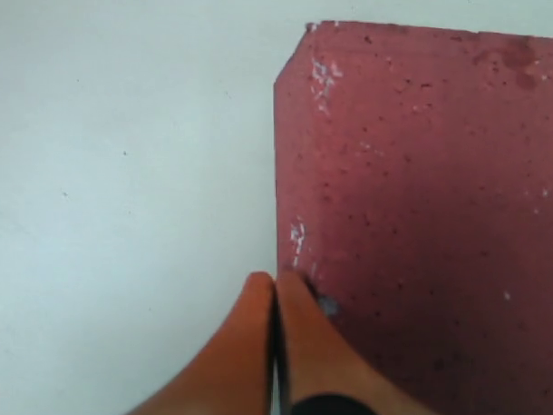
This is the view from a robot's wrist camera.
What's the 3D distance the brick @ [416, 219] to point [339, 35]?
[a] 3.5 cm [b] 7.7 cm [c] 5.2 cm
c
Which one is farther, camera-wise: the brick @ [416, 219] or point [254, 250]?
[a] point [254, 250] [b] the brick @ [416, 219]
a
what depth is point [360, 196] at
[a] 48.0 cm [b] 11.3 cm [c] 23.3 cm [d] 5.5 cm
b
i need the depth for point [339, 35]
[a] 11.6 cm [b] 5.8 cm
a
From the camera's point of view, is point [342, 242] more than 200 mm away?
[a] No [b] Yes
a
